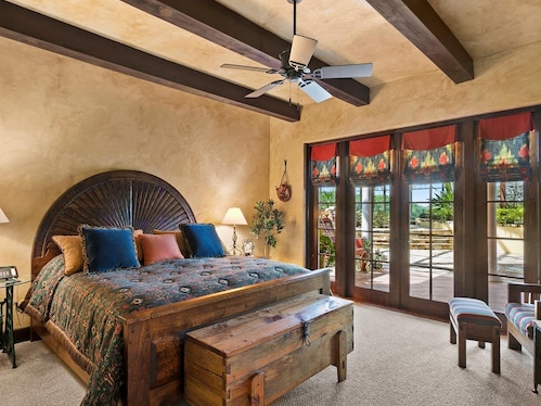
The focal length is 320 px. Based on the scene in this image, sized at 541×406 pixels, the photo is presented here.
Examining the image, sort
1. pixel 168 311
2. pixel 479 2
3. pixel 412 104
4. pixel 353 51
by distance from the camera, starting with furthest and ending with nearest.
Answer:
pixel 412 104
pixel 353 51
pixel 479 2
pixel 168 311

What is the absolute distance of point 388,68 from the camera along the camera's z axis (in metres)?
4.12

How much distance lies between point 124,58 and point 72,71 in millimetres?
769

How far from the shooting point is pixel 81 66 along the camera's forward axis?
3.77 m

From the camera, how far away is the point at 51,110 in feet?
11.5

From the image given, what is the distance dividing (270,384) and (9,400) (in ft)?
6.19

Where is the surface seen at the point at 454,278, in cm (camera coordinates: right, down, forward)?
(232, 95, 411)

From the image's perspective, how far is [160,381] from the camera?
198cm

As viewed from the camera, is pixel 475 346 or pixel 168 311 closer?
pixel 168 311

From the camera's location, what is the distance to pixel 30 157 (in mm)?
3379

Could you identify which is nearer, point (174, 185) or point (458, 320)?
point (458, 320)

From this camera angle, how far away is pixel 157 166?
4.45 m

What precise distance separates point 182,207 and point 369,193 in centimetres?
276

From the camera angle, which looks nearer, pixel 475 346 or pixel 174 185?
pixel 475 346

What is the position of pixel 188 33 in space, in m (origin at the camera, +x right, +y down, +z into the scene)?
(-0.81, -1.66, 3.22)

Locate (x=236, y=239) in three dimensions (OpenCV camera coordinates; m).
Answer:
(-0.57, 0.62, 5.46)

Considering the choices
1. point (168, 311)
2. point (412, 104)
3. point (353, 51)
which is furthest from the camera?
point (412, 104)

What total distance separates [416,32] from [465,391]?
9.45 ft

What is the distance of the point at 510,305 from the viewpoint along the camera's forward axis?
3068 mm

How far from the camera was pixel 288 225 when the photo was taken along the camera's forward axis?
18.7 feet

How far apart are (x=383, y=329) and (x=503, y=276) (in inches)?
61.0

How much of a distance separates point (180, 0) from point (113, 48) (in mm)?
1272

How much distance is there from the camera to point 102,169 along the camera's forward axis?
12.8 feet
